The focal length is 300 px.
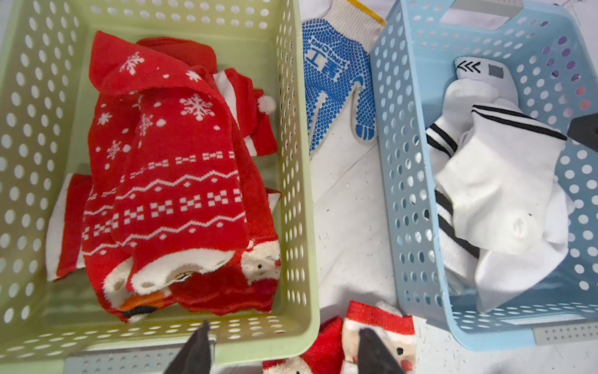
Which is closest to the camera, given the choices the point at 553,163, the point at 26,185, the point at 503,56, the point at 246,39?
the point at 26,185

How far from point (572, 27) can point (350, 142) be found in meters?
0.261

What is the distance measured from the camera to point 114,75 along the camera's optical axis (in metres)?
0.198

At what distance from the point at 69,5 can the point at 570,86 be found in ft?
1.651

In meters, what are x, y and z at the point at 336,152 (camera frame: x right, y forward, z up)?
(0.039, 0.319, 0.035)

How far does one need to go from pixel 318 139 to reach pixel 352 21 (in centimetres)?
15.4

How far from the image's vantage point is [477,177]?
0.270 metres

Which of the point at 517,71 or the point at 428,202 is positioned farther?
the point at 517,71

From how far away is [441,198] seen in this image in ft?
0.937

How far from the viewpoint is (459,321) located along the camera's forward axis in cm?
24.7

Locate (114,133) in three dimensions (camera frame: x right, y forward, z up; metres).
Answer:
(-0.142, 0.224, 0.039)

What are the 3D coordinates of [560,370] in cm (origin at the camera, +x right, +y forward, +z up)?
(25.7, 31.1, -16.9)

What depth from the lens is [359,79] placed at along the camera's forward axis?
33.6cm

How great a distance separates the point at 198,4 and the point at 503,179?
1.037 ft

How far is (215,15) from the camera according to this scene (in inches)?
11.56

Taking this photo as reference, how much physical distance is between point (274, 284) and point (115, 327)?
12.6 centimetres

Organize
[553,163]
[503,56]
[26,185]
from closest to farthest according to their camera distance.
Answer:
1. [26,185]
2. [553,163]
3. [503,56]

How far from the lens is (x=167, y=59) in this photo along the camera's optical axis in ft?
0.685

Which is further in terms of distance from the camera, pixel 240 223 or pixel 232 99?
pixel 232 99

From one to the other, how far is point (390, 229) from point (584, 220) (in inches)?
7.80

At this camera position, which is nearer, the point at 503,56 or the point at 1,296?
the point at 1,296

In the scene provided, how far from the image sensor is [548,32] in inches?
13.42

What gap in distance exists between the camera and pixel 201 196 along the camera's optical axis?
190 millimetres
